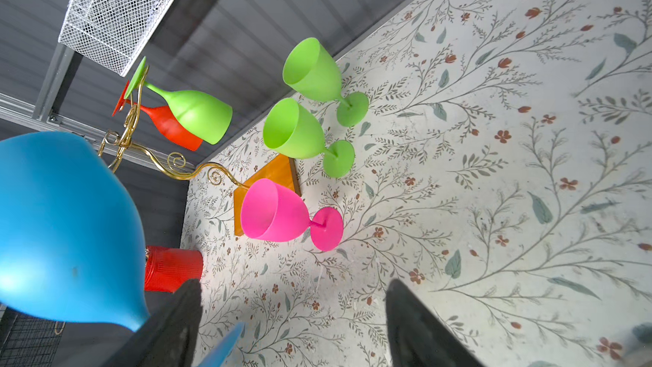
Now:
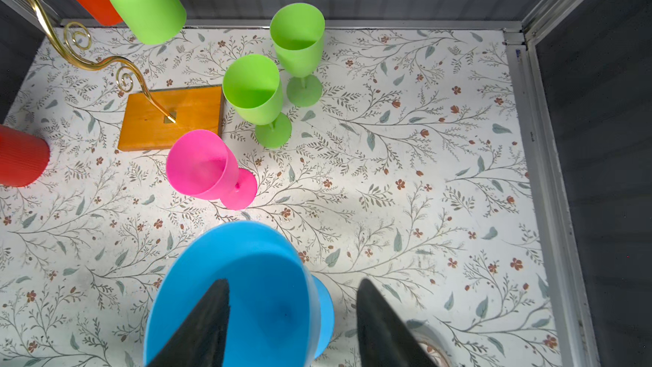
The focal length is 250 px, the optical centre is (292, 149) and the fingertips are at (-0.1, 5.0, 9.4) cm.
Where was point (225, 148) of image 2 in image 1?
[278, 189]
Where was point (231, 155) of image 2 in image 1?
[282, 193]
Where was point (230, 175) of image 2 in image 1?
[289, 209]
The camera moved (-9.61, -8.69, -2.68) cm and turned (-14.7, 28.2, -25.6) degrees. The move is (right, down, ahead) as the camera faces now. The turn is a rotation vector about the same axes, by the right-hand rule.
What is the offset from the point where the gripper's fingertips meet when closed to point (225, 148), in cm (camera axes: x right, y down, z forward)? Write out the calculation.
In image 1: (278, 189)
Lens distortion: small
Corrected for the turn = (278, 189) rotated by (14.7, -28.2, 25.6) degrees = (139, 84)
Parallax in x = 139 − 225 = -86 px
Pixels from centre = 139 − 292 = -153 px
Depth = (focal length × move right − pixels from centre × move ahead) ÷ parallax = (250 × (-9.61) − (-153) × (-2.68)) ÷ (-86) = (-2402.5 − 410.04) ÷ (-86) = -2812.54 ÷ (-86) = 32.7 cm
Right of the camera = (x − centre x) × depth ÷ focal length = (225 − 292) × 32.7 ÷ 250 = -8.8 cm
Down from the camera = (y − centre y) × depth ÷ focal length = (148 − 149) × 32.7 ÷ 250 = -0.1 cm
Offset = (right, down, depth) − fingertips = (-8.8, -0.1, 32.7) − (-0.1, 5.0, 9.4) = (-8.7, -5.1, 23.3) cm
Between the fingers? no
